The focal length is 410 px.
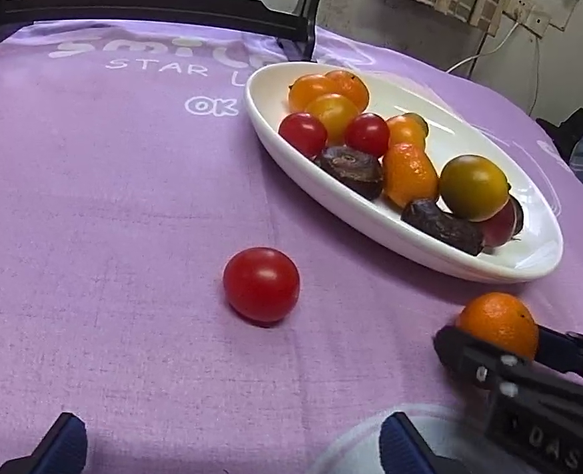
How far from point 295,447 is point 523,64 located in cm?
138.4

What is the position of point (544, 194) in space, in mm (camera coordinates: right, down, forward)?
(273, -57, 382)

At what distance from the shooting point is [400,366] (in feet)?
0.57

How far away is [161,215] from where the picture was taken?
196 millimetres

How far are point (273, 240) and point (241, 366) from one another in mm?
74

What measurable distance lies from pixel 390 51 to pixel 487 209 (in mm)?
423

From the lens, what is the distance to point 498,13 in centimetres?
84.4

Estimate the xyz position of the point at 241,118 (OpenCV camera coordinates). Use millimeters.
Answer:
(-34, -88, 292)

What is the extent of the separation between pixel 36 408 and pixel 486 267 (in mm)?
206

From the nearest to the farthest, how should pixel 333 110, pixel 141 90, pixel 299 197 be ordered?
pixel 299 197 < pixel 333 110 < pixel 141 90

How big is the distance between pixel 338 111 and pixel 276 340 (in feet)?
0.54

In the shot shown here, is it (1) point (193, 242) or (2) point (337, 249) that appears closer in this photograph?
(1) point (193, 242)

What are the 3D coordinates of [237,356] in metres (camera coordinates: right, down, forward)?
(-0.021, 0.046, 0.153)

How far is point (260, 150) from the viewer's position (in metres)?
0.27

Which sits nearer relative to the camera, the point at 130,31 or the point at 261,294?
the point at 261,294

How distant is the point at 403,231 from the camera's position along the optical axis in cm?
18.8

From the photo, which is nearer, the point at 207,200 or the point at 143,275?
the point at 143,275

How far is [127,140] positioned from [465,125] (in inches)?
12.11

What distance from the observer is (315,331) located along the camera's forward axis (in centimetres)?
17.3

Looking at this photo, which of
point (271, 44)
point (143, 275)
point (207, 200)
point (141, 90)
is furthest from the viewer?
point (271, 44)

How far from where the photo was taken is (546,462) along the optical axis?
0.10 m

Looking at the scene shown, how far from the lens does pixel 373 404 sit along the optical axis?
0.15 meters

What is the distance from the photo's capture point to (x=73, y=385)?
4.81 inches
